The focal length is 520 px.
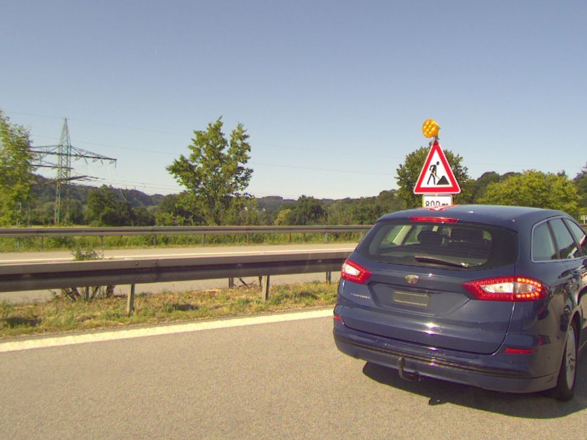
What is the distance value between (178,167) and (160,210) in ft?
9.50

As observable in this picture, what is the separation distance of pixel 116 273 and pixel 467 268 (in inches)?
170

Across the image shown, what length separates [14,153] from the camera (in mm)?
21438

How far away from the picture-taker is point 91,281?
20.3ft

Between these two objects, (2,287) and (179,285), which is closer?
(2,287)

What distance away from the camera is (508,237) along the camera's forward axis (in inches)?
148

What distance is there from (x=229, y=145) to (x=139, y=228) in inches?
369

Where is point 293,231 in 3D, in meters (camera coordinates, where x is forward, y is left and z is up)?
(26.34, -0.01, -0.52)

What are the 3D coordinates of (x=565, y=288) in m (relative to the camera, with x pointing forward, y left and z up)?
(4.17, -2.12, -0.52)

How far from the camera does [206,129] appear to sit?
2848 centimetres

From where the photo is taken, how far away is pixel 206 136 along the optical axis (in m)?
27.8

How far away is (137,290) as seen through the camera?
9928mm

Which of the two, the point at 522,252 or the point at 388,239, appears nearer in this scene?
the point at 522,252

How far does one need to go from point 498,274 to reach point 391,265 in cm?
72

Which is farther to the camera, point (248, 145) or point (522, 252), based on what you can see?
point (248, 145)

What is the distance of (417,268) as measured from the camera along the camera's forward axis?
380 cm

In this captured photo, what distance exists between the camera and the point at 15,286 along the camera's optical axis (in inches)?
225

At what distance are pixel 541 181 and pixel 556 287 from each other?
45.8 meters

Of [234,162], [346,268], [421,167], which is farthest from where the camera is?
[234,162]

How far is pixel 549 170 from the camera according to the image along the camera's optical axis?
152ft

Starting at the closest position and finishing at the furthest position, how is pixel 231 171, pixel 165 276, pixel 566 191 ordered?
pixel 165 276 → pixel 231 171 → pixel 566 191

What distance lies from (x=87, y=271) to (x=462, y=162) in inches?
1547

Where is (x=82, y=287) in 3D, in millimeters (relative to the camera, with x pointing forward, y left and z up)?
(7394, 3005, -927)
